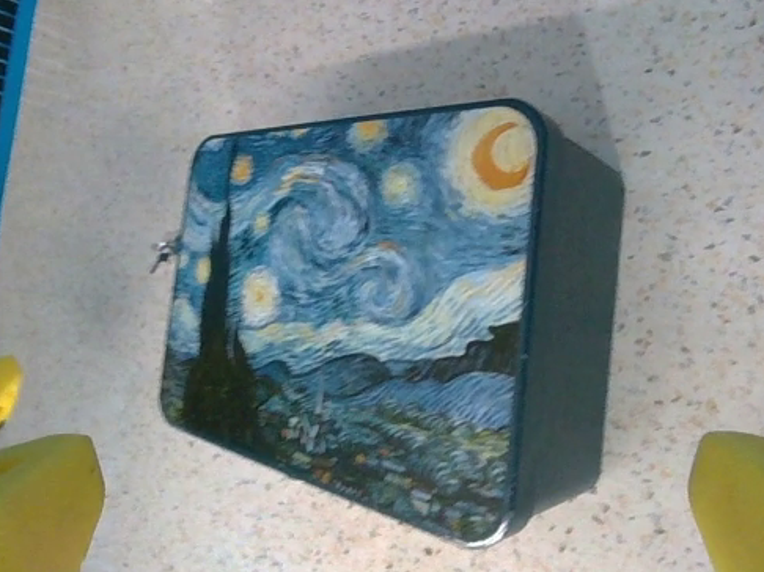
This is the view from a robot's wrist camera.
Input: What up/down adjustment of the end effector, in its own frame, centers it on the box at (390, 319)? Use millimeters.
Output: down by 39
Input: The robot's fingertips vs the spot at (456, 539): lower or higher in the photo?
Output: higher
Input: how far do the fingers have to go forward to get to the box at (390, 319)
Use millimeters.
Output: 97
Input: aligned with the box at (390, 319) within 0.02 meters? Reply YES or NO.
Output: NO
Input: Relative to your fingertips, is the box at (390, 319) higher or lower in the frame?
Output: higher
